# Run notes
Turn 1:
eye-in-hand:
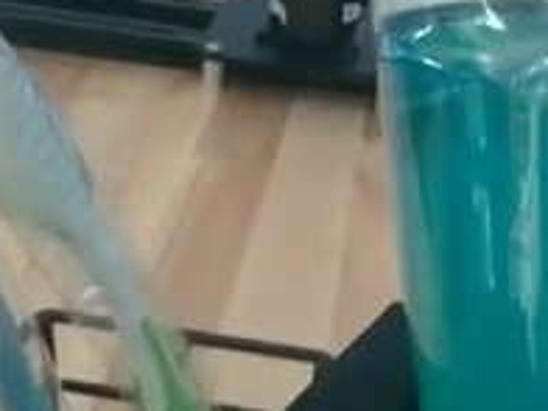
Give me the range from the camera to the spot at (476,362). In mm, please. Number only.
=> 79
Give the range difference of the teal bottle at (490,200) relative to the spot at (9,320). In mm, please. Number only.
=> -112
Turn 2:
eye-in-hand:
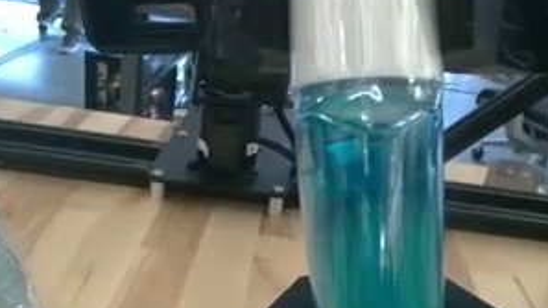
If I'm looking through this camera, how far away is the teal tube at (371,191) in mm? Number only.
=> 79
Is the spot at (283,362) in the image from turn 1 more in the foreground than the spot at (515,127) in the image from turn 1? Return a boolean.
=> false
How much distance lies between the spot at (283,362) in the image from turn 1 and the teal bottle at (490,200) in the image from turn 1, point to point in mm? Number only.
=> 288
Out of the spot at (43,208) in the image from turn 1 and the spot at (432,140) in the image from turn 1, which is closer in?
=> spot at (432,140) in the image from turn 1
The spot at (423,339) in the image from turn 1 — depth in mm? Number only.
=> 82
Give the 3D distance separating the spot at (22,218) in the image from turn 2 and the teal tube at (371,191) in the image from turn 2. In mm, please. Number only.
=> 455
